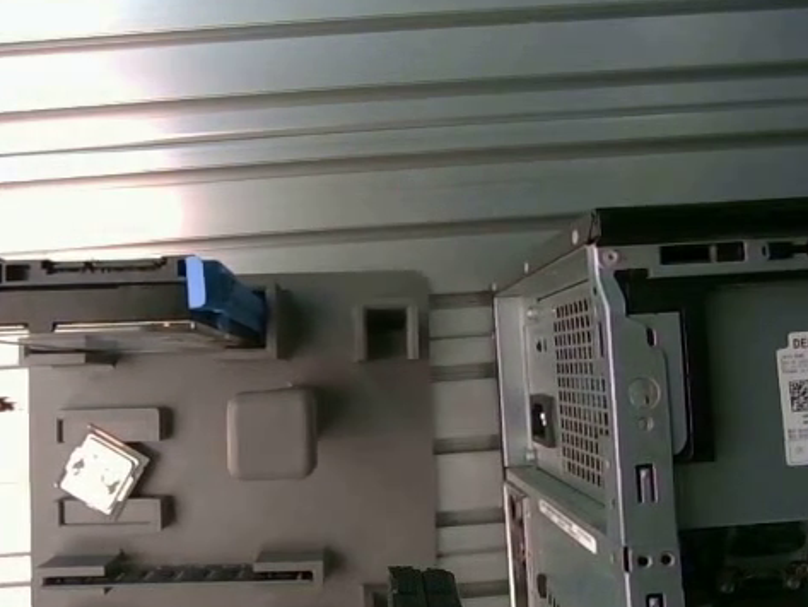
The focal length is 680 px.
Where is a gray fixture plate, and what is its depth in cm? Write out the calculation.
Position in the image: (366, 503)
Endpoints: (32, 458), (431, 451)
Size in pixels = √((431 − 32)² + (458 − 451)²) = 399 px
True size ≈ 21.6 cm
Distance from the camera = focal length × true size / size in pixels = 680 × 21.6 / 399 = 36.8 cm
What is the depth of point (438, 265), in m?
0.377
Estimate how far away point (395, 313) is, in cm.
33.9
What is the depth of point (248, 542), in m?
0.364
